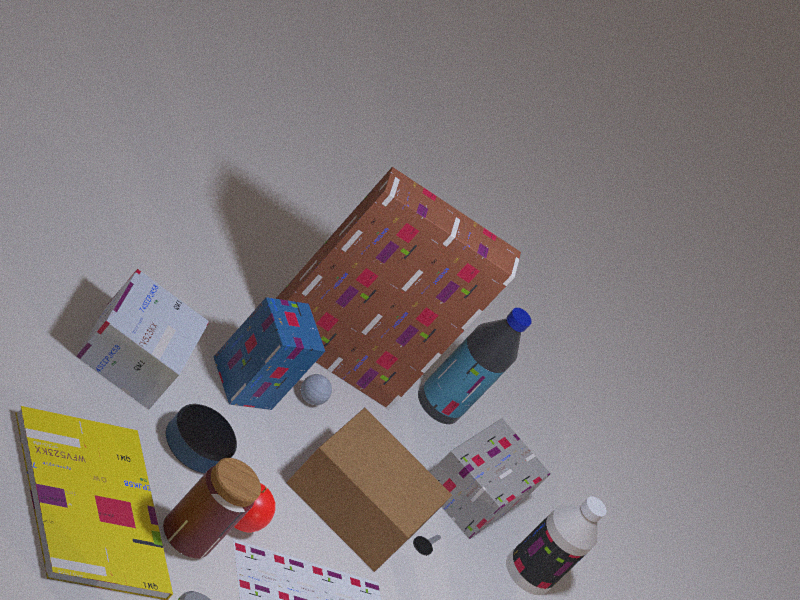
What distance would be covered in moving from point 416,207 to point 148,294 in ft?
1.14

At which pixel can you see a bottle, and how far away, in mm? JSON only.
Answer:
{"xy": [473, 367], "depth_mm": 4550}

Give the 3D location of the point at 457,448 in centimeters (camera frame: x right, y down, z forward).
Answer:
(7.3, 18.8, 448.3)

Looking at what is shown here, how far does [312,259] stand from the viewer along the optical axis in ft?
14.76

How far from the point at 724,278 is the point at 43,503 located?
4.801 feet

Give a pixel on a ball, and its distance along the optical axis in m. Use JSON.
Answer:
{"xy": [316, 389], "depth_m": 4.460}

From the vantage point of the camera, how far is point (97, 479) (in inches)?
163.59

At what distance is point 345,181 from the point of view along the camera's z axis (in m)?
4.83

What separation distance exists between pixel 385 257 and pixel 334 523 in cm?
34.0

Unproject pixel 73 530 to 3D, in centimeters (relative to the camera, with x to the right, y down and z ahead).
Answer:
(-37.6, 26.5, 407.9)

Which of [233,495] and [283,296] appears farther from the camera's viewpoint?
[283,296]

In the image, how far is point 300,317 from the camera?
14.354 feet

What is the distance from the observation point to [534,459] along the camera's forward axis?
179.51 inches

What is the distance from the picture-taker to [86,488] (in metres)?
4.13

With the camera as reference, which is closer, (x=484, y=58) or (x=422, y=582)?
(x=422, y=582)

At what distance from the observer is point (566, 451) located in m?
4.73

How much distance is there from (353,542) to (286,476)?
0.12 meters

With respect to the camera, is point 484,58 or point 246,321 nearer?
point 246,321

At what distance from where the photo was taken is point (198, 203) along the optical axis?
461.1 cm
